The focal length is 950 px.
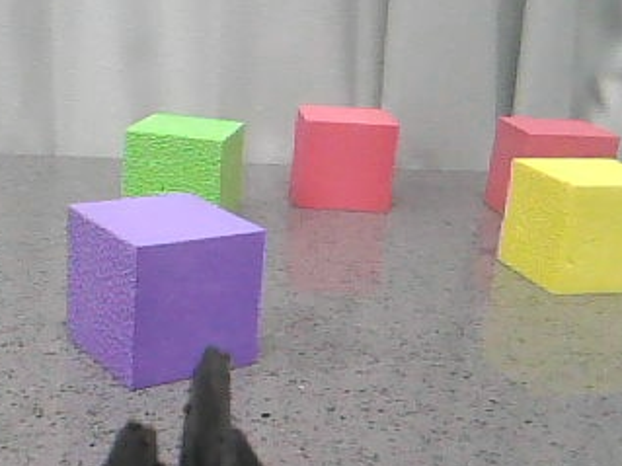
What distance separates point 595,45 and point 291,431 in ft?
1.890

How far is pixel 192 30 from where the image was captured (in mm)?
732

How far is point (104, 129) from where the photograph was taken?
0.741m

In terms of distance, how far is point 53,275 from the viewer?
0.477m

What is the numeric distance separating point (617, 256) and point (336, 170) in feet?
0.626

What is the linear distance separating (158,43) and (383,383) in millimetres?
421

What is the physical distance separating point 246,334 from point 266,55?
0.402m

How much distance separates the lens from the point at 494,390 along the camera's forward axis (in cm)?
39.8

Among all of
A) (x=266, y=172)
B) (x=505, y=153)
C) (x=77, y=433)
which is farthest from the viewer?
(x=266, y=172)

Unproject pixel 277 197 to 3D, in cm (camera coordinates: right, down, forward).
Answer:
(-2.3, -2.4, 66.9)

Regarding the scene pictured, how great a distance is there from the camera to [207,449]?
0.106 metres

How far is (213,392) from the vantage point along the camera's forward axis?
12.1cm

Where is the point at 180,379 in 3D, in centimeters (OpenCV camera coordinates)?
(-5.2, 5.8, 37.4)

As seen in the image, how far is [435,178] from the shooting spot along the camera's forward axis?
771 mm

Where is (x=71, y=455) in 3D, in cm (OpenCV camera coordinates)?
(-8.0, 7.5, 31.2)

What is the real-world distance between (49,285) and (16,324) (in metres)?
0.051

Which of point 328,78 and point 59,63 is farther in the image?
point 328,78

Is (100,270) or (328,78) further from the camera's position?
(328,78)

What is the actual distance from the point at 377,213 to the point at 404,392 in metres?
0.276

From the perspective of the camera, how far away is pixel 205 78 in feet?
2.447

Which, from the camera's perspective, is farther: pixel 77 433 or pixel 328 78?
pixel 328 78

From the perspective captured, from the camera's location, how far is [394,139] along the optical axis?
637 millimetres

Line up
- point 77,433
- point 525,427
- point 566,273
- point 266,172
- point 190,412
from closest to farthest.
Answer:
point 190,412
point 77,433
point 525,427
point 566,273
point 266,172
